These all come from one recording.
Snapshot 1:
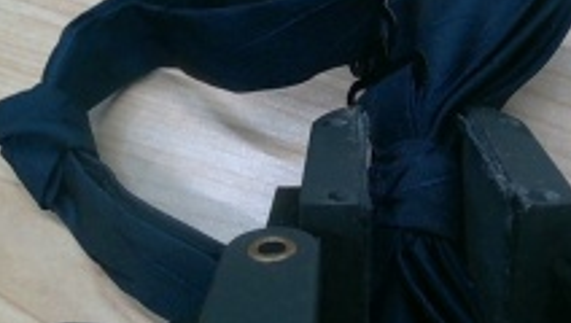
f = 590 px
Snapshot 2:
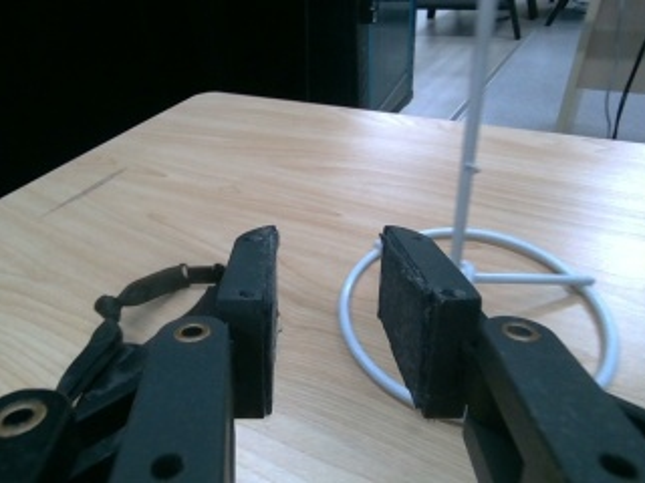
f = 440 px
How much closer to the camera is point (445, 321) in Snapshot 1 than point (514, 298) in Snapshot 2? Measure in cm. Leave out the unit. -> 16.3
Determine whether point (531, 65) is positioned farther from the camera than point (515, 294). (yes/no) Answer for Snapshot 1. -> yes
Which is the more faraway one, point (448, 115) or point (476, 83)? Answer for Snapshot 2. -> point (448, 115)
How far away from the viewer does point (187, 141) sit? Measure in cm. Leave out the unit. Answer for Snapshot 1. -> 13.5
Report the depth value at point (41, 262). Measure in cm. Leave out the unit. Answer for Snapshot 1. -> 12.4
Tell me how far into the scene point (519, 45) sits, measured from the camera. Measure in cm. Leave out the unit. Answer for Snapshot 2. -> 266.4
